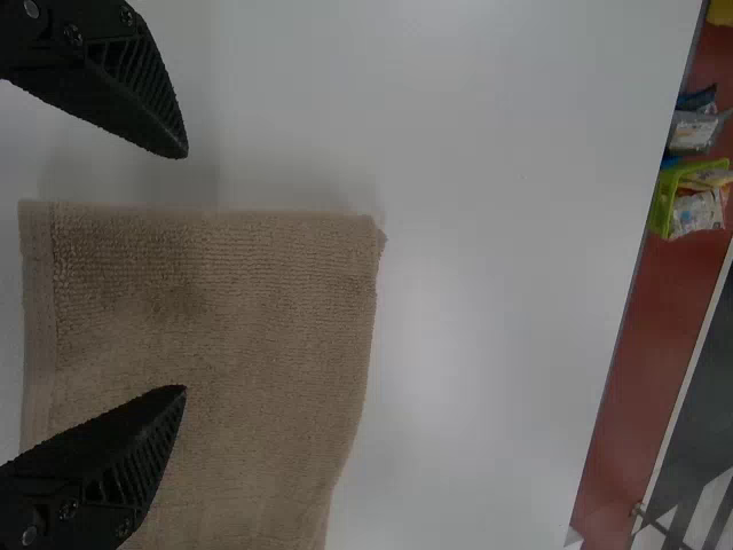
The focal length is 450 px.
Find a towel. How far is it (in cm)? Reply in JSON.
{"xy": [229, 332], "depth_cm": 23.5}
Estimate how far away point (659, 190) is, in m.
1.654
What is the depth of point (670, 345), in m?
2.495
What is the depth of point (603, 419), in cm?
239.5
